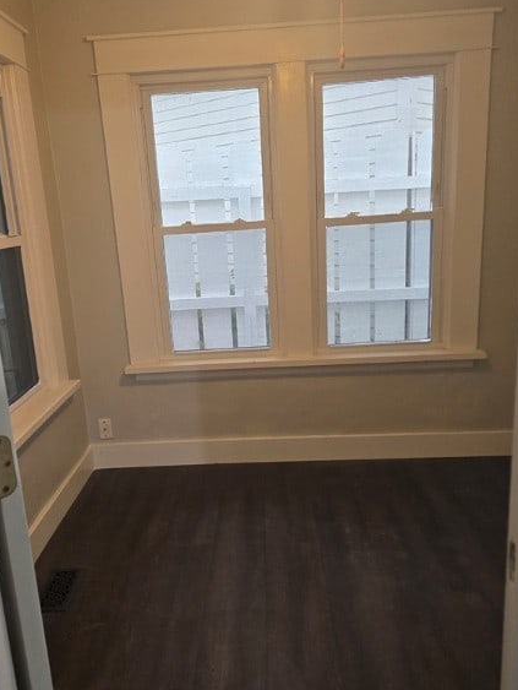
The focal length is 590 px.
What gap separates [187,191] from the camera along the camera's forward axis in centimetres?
313

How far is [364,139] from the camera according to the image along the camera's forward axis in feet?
10.0

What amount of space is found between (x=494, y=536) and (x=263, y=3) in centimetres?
268

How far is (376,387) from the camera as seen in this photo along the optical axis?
3.28m

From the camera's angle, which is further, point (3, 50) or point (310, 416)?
point (310, 416)

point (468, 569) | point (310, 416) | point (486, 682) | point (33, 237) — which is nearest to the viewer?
point (486, 682)

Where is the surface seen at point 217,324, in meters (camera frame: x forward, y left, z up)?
(3.28, 0.23, 0.11)

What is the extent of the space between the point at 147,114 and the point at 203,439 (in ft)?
5.78

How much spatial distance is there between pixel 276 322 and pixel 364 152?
3.23 ft

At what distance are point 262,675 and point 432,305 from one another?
2.13 meters

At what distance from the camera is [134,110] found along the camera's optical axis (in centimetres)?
301

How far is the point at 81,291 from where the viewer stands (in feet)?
10.5

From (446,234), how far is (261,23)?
138 cm

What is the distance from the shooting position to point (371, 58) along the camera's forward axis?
115 inches

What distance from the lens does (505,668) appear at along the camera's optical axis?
0.88 metres

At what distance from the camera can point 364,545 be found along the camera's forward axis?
2482mm

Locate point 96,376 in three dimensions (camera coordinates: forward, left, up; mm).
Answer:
(3276, 917, -181)

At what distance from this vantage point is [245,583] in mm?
2245

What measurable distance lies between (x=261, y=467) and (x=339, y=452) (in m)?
0.46

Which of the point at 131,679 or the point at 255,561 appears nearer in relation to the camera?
the point at 131,679

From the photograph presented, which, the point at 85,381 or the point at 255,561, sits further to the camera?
the point at 85,381

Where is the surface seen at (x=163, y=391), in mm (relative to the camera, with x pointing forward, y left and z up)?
(3295, 541, -266)

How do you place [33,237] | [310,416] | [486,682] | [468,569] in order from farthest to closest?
1. [310,416]
2. [33,237]
3. [468,569]
4. [486,682]
